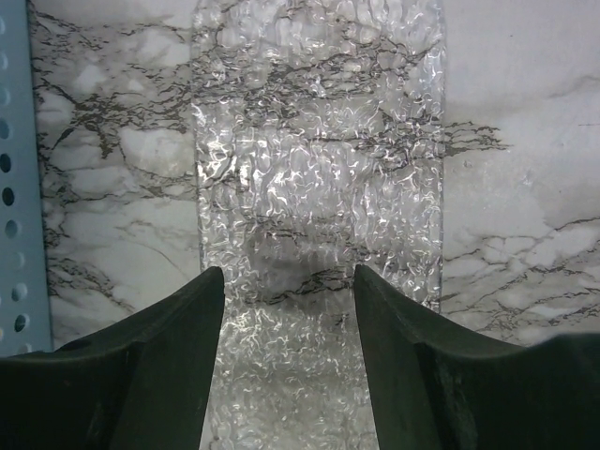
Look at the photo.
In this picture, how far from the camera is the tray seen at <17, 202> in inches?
6.6 inches
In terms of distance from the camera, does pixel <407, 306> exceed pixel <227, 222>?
no
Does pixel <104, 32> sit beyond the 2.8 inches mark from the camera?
yes
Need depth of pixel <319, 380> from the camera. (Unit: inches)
7.4 inches
